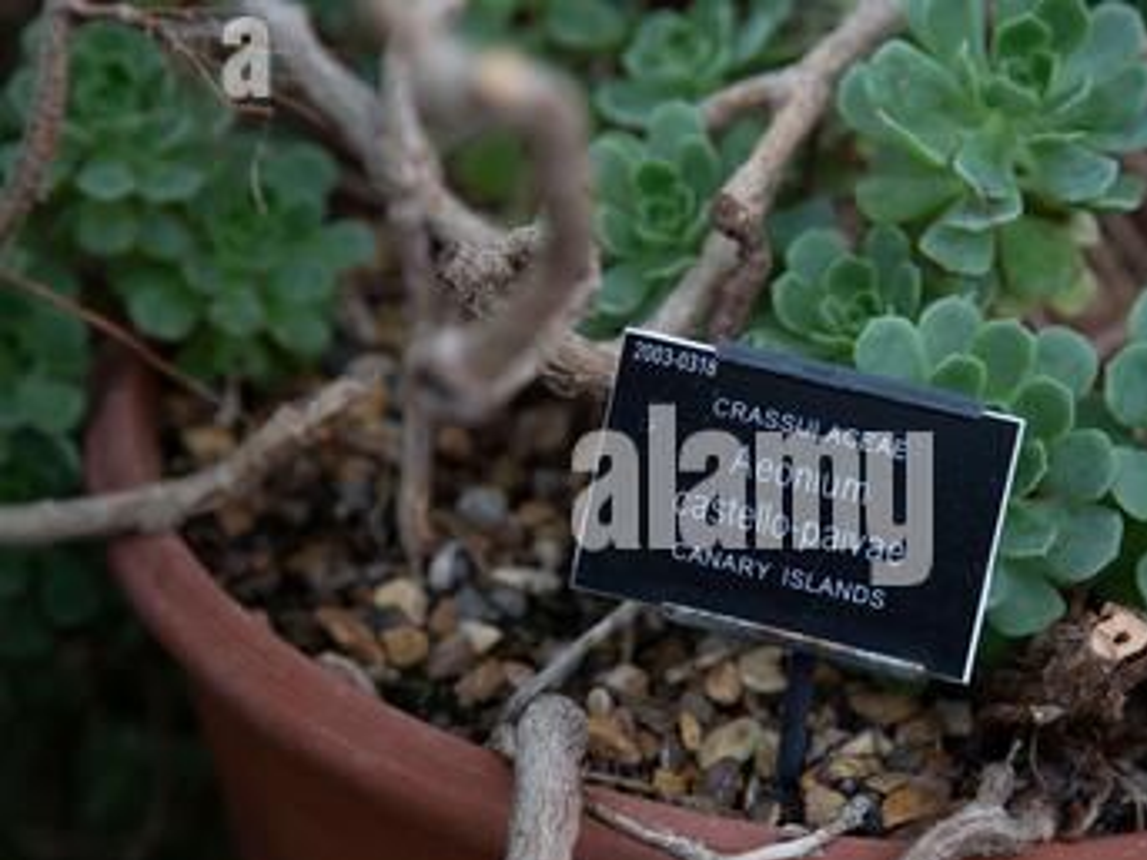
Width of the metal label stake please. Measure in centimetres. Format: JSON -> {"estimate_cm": 0.5}
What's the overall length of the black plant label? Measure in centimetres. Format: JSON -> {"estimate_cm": 8.1}
